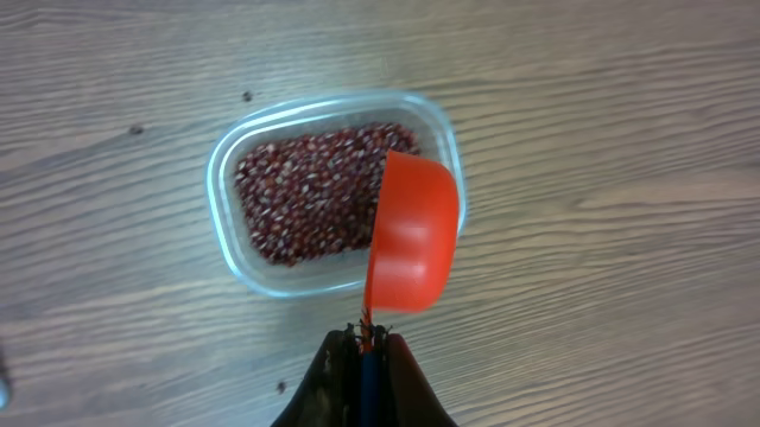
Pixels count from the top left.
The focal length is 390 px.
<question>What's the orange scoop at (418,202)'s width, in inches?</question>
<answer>~1.1 in</answer>
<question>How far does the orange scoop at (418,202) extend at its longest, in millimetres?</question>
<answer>~54 mm</answer>
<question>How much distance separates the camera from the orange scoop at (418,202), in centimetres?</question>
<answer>~12.9 cm</answer>
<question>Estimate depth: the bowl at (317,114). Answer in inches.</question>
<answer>~9.3 in</answer>
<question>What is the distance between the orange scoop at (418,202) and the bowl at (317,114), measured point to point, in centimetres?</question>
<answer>~13.2 cm</answer>
